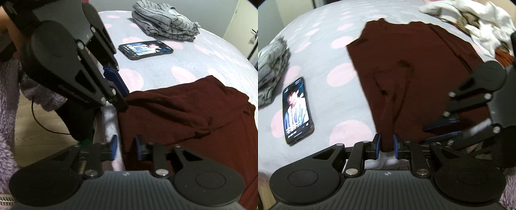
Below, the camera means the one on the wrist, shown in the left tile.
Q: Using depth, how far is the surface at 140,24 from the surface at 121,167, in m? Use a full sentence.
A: Measured in 3D, the distance from the surface at 140,24 to the surface at 121,167 is 0.494 meters.
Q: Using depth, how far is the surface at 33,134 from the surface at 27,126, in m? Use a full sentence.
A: Measured in 3D, the distance from the surface at 33,134 to the surface at 27,126 is 0.110 meters.
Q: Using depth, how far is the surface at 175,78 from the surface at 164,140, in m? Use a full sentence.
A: Measured in 3D, the distance from the surface at 175,78 to the surface at 164,140 is 0.159 meters.
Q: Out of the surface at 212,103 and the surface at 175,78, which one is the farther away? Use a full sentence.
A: Comparing the surface at 212,103 with the surface at 175,78, the object at greater depth is the surface at 175,78.
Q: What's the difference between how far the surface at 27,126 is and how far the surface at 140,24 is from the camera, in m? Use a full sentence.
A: Depth-wise, the surface at 27,126 exceeds the surface at 140,24 by 0.295 meters.
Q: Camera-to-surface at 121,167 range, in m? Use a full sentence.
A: The surface at 121,167 has a depth from the camera of 0.136 meters.
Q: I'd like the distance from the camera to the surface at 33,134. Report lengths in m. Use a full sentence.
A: In camera coordinates, the surface at 33,134 has a depth of 0.672 meters.
